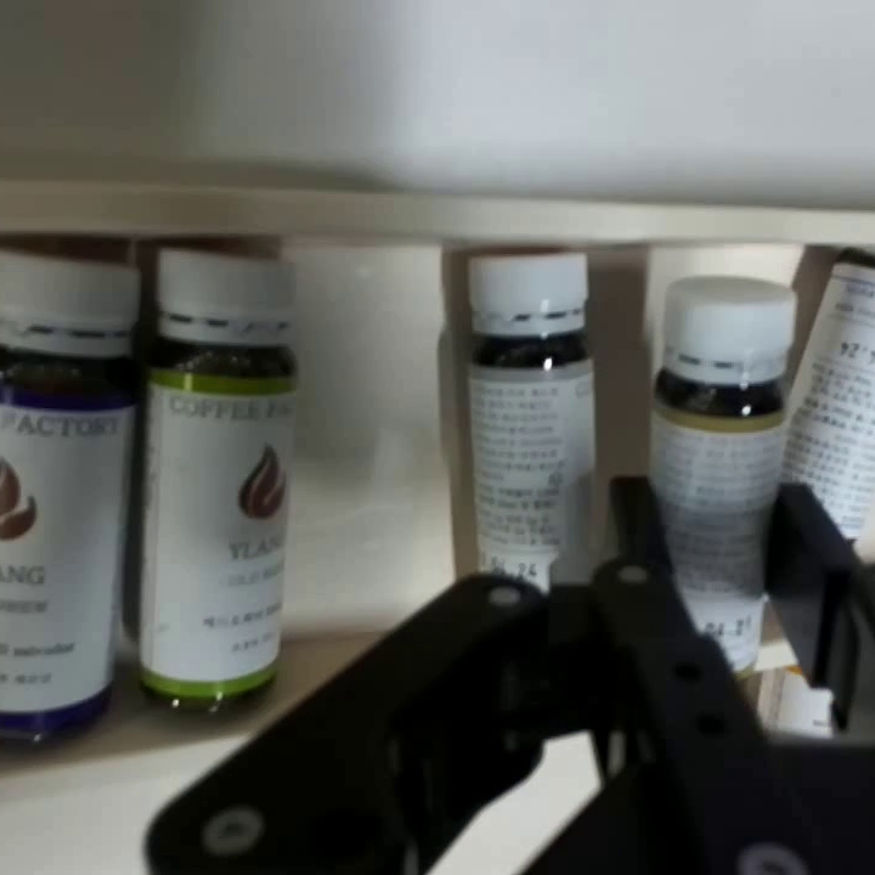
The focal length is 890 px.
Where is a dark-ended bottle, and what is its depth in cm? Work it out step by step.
Pixel: (55, 374)
Opposite edges: (21, 740), (61, 258)
Size in pixels = √((61 - 21)² + (740 - 258)²) = 484 px
Actual size ≈ 7.8 cm
Depth = focal length · actual size / size in pixels = 890 · 7.8 / 484 = 14.3 cm
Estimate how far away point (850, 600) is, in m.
0.13
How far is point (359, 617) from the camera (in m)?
0.18
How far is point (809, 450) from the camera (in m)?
0.19
